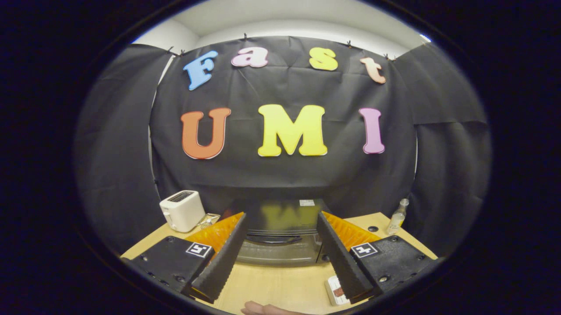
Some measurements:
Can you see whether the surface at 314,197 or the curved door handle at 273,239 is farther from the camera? surface at 314,197
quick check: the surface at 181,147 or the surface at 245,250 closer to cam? surface at 245,250
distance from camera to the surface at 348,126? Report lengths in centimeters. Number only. 67.6
